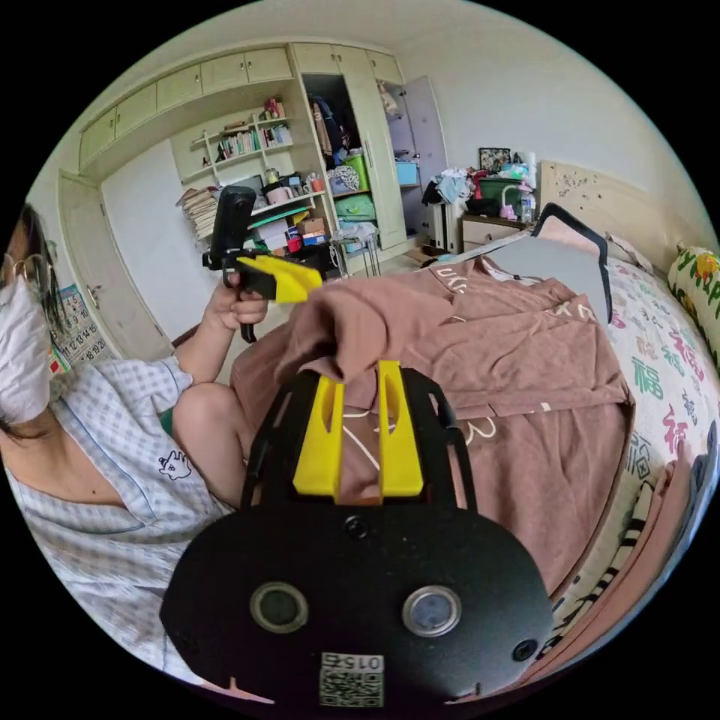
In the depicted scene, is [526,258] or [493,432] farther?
[526,258]

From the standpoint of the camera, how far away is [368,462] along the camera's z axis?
205mm

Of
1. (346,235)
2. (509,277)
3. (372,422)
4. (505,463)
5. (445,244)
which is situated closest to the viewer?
(505,463)

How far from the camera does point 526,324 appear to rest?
303 millimetres

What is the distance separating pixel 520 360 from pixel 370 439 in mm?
238

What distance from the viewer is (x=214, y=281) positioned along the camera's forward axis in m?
1.919

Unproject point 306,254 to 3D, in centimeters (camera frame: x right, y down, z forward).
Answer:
(-58.6, -117.2, 205.8)

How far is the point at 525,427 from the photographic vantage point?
18.7 cm

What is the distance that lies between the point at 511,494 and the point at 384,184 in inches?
102.62

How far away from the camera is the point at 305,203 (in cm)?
166.9

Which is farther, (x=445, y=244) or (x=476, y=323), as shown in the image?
(x=445, y=244)

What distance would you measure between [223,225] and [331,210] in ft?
6.508

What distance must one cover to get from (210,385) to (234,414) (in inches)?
3.05

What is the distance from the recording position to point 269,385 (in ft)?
1.056

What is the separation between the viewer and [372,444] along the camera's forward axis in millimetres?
221

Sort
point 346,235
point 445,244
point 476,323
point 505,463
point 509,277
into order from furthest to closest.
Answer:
point 445,244
point 346,235
point 509,277
point 476,323
point 505,463

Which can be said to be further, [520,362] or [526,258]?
[526,258]

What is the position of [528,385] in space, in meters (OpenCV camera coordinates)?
(0.216, 0.028, 0.219)

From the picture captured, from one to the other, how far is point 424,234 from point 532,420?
9.722ft

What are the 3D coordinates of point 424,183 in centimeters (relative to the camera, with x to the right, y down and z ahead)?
(78.8, -219.5, 194.6)

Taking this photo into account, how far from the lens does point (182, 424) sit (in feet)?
0.972

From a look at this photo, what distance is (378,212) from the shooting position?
193.1 cm

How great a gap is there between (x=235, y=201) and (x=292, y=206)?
6.645ft
